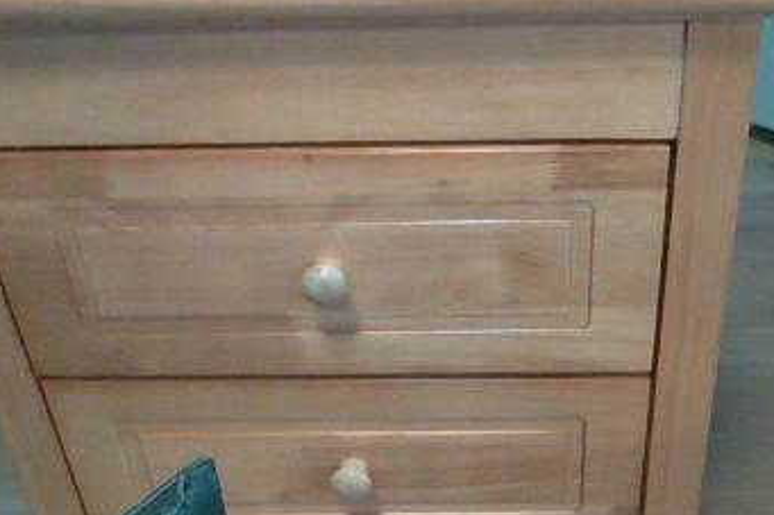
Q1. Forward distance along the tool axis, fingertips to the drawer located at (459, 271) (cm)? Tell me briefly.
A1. About 36.0 cm.

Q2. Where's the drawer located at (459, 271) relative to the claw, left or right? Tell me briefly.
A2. I'm going with left.

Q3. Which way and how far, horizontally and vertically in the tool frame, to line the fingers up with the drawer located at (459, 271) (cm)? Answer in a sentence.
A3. The gripper should go 3.3 cm to the left and 17.8 cm down.

